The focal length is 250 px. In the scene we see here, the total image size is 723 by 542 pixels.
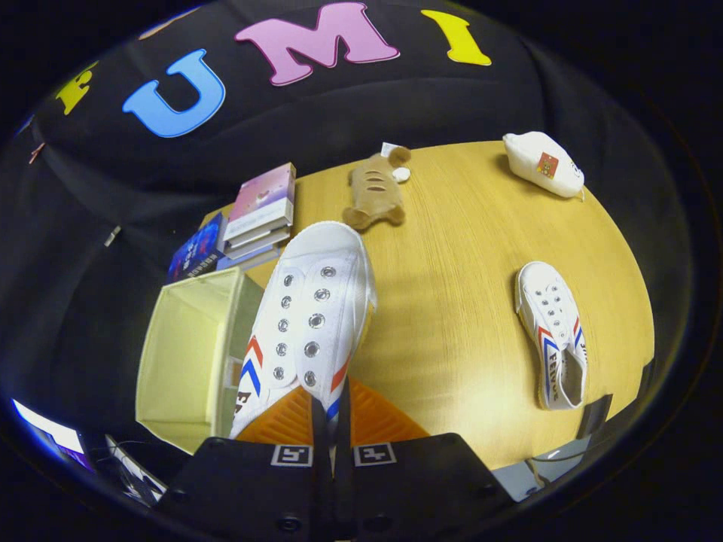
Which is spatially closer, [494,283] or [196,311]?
[494,283]

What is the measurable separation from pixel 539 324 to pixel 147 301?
4.178 feet

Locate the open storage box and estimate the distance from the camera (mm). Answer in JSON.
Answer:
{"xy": [187, 361], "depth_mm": 326}

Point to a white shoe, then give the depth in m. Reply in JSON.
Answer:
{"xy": [309, 324], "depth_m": 0.137}

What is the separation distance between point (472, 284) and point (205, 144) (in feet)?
2.737

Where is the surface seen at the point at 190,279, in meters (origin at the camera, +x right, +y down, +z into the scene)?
(-0.257, 0.013, 0.311)

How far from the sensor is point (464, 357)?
0.299 m

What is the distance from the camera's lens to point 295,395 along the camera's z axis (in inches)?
4.31

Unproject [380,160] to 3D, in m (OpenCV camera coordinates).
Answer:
(0.050, -0.292, 0.520)

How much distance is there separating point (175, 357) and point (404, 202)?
55.7cm

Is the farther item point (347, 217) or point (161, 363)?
point (347, 217)

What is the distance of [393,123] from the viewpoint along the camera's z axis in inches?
23.62

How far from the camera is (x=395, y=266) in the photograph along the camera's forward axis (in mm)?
420

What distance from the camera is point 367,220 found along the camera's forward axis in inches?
17.73

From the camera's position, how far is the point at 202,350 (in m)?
0.369

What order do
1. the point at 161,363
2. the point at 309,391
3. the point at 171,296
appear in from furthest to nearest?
the point at 171,296
the point at 161,363
the point at 309,391

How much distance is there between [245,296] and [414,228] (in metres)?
0.327

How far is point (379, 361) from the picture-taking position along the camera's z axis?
1.096 feet

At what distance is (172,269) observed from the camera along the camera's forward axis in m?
0.595
